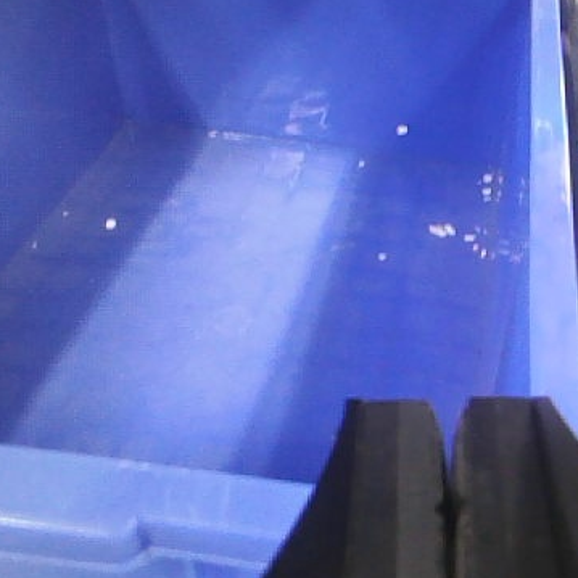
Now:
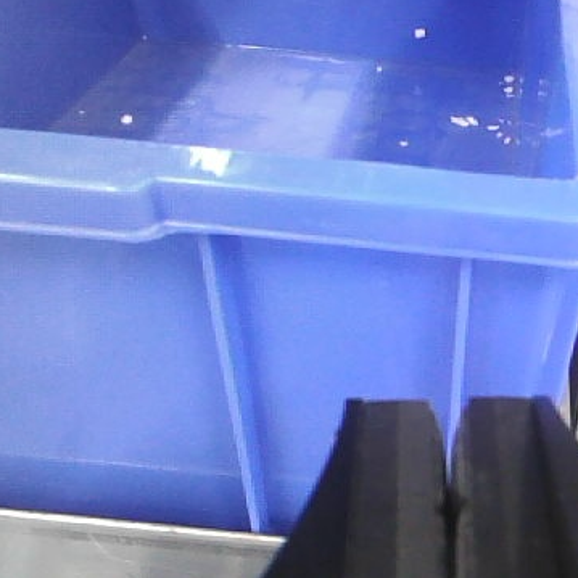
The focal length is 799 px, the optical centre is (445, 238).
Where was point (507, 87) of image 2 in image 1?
[486, 189]
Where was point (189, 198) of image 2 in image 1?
[172, 531]
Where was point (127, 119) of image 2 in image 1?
[111, 224]
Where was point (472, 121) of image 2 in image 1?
[449, 230]
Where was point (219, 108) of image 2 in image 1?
[203, 210]
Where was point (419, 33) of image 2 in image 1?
[401, 129]
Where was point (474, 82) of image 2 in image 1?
[453, 181]
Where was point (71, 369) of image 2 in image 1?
out of view
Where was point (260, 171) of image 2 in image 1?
[239, 503]
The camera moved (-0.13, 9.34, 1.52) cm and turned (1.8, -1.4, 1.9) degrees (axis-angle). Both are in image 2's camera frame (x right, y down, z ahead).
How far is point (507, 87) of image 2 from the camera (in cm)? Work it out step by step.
Same point in image 1: (486, 189)
Lens distortion: small
Corrected for the turn = (486, 189) rotated by (-1.8, 1.4, -1.9) degrees = (504, 212)
Parallax in y = 212 - 87 = 125 px
Pixels from centre = 212 - 238 = -26 px
Depth = (focal length * move down - pixels from centre * move ahead) / parallax = (799 * 9.34 - (-26) * 1.52) / 125 = (7462.66 - (-39.52)) / 125 = 7502.18 / 125 = 60.0 cm
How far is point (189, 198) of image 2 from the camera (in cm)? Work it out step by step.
Same point in image 1: (172, 531)
Lens distortion: small
Corrected for the turn = (172, 531) rotated by (-1.8, 1.4, -1.9) degrees = (201, 566)
Parallax in y = 566 - 198 = 368 px
Pixels from centre = 566 - 238 = 328 px
Depth = (focal length * move down - pixels from centre * move ahead) / parallax = (799 * 9.34 - 328 * 1.52) / 368 = (7462.66 - 498.56) / 368 = 6964.1 / 368 = 18.9 cm
